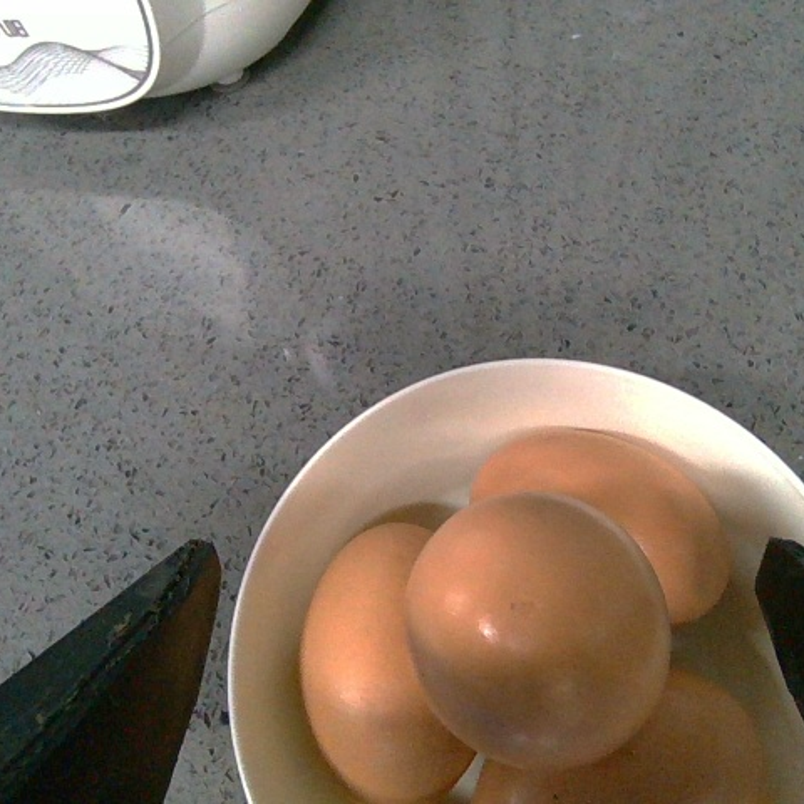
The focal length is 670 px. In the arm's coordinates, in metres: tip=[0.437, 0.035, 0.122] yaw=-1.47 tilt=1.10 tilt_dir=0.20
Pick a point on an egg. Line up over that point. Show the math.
Egg: pixel (540, 635)
Where the gripper would land: (472, 559)
Error right in the image: about 0.009 m
Error up in the image: about -0.013 m
Image right, in the arm's axes = (cos(yaw), sin(yaw)) = (cos(-1.47), sin(-1.47)) = (0.101, -0.995)
Image up, in the arm's axes = (-sin(yaw), cos(yaw)) = (0.995, 0.101)
Move = error right * image right + error up * image up = 0.009 * (0.101, -0.995) + (-0.013) * (0.995, 0.101) = (-0.012, -0.010) m
Target = tip + move = (0.437, 0.035) + (-0.012, -0.010) = (0.425, 0.025) m
Distance to move = sqrt((-0.012)^2 + (-0.010)^2) = 0.016 m
Lined up already (within 0.02 m)? 0.016 < 0.02, so yes
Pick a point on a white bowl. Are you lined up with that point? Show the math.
White bowl: pixel (406, 461)
Where the gripper would land: (472, 559)
Error right in the image: about -0.018 m
Error up in the image: about 0.038 m
Image right, in the arm's axes = (cos(yaw), sin(yaw)) = (cos(-1.47), sin(-1.47)) = (0.101, -0.995)
Image up, in the arm's axes = (-sin(yaw), cos(yaw)) = (0.995, 0.101)
Move = error right * image right + error up * image up = -0.018 * (0.101, -0.995) + 0.038 * (0.995, 0.101) = (0.036, 0.022) m
Target = tip + move = (0.437, 0.035) + (0.036, 0.022) = (0.473, 0.057) m
Distance to move = sqrt(0.036^2 + 0.022^2) = 0.042 m
Lined up (within 0.02 m)? 0.042 >= 0.02, so no
